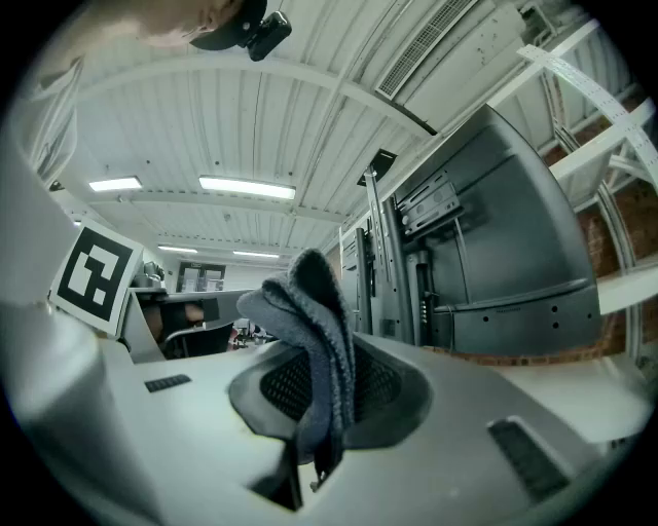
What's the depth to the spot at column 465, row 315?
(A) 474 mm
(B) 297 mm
(B) 297 mm

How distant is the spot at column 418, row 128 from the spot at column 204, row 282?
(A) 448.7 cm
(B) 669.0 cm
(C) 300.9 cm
(B) 669.0 cm

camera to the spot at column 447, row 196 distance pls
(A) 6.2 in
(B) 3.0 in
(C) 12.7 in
(C) 12.7 in

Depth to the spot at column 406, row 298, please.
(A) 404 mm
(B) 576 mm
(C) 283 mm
(A) 404 mm

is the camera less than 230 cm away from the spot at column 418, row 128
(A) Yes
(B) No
(A) Yes

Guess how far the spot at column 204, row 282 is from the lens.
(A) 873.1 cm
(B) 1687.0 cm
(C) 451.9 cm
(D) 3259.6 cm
(C) 451.9 cm

